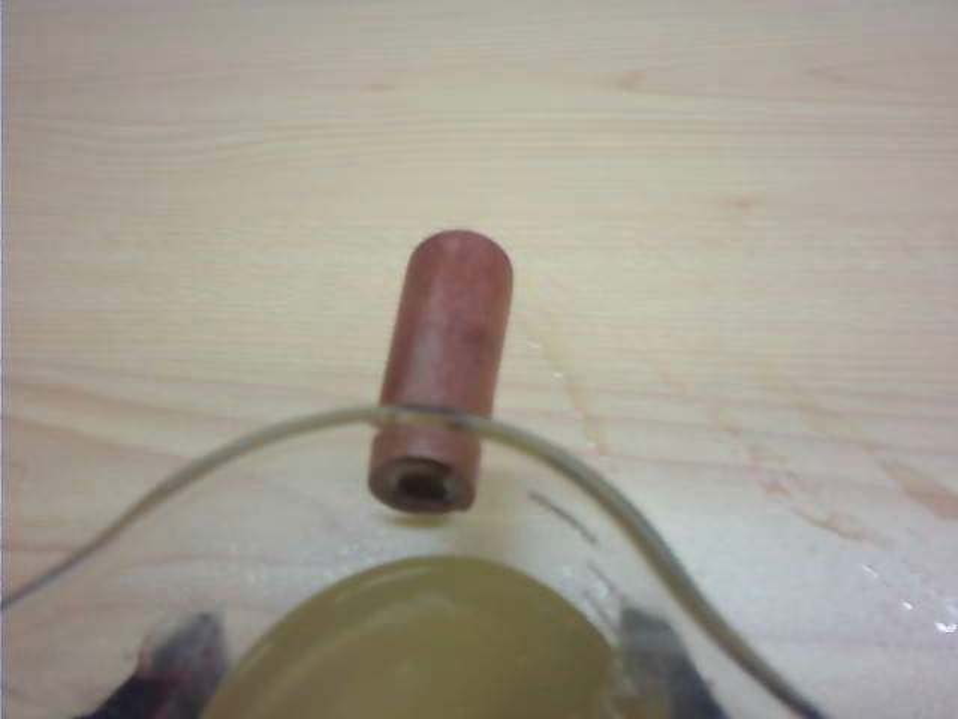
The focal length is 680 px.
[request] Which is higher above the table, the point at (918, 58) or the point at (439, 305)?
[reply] point at (439, 305)
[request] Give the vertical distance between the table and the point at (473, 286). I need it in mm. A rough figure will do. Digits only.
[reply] 44
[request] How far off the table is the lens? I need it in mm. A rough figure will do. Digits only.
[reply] 112
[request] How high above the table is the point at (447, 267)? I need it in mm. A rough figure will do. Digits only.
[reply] 45
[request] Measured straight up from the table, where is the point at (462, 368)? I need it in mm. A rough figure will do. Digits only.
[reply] 41
